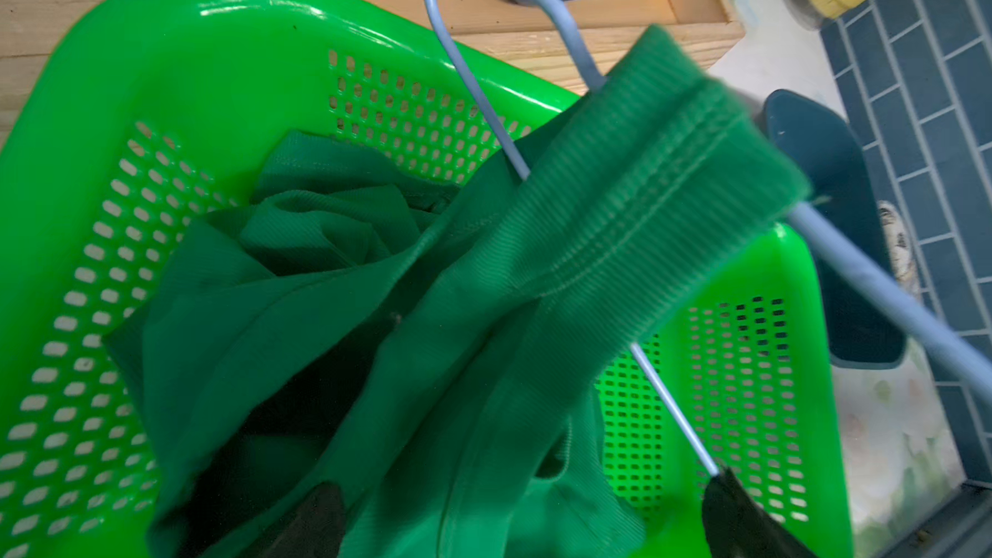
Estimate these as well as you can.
tool tip to the green basket at pixel (216,58), in tool frame
Answer in meters.
left: 0.118, up: 0.092, forward: 0.103
